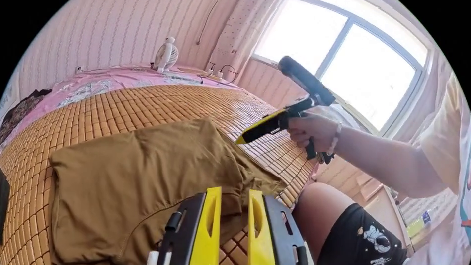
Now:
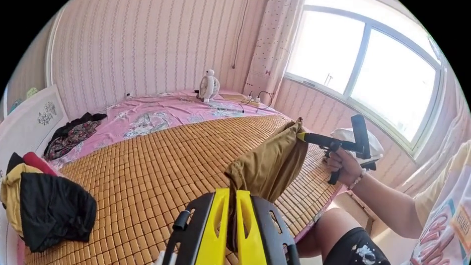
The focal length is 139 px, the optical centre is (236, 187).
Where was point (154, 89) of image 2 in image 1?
[107, 61]
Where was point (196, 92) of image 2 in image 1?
[151, 64]
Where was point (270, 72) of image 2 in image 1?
[236, 51]
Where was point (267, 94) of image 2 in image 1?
[231, 72]
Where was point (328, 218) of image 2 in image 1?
[314, 196]
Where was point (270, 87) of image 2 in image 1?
[235, 65]
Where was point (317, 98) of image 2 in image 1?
[284, 80]
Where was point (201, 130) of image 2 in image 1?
[146, 92]
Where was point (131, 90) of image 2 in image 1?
[83, 64]
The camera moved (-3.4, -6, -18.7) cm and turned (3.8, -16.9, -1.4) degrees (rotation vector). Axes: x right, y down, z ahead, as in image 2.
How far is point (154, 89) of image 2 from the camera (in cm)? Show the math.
In image 1: (107, 61)
Lens distortion: too large to triangulate
Estimated depth ≈ 128.2 cm
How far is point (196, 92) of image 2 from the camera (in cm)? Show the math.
In image 1: (151, 64)
Lens distortion: too large to triangulate
Estimated depth ≈ 136.9 cm
